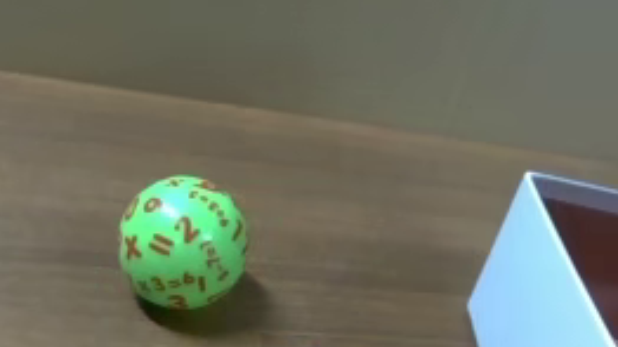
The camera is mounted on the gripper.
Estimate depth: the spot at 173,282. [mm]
Approximately 355 mm
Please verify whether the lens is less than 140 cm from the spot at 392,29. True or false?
True
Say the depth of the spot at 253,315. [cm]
Approximately 39.3 cm
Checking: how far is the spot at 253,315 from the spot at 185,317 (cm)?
Approximately 3.7 cm
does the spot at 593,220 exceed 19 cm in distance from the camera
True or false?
True
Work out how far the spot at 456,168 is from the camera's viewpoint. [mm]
Approximately 613 mm
